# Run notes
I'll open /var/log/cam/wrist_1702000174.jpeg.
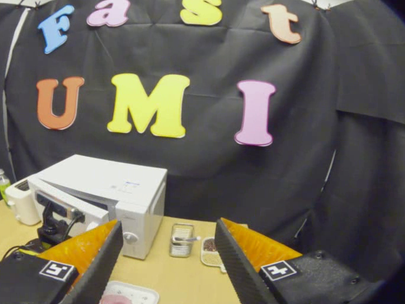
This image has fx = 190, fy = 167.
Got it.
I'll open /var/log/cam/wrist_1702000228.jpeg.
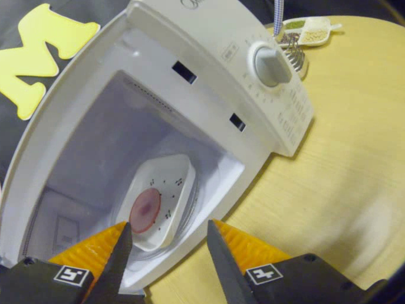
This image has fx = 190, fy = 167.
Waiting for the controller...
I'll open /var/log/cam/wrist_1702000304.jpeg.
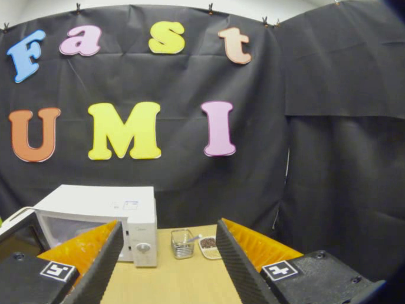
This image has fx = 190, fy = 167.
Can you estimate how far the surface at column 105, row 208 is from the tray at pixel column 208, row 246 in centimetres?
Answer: 45.9
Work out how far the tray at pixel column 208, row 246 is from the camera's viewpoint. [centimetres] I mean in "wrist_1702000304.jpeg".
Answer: 71.0
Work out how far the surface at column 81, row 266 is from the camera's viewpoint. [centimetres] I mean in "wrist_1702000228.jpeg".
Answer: 6.5
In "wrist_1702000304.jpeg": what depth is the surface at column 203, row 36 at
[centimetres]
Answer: 88.9
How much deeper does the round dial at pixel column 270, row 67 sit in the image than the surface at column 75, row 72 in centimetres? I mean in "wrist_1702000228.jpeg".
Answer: 4.4
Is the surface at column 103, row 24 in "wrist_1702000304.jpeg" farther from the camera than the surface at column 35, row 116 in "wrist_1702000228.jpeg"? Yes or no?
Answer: Yes.
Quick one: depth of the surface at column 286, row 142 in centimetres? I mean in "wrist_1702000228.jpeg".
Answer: 20.5
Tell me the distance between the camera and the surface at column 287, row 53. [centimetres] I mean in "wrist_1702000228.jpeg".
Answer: 30.4
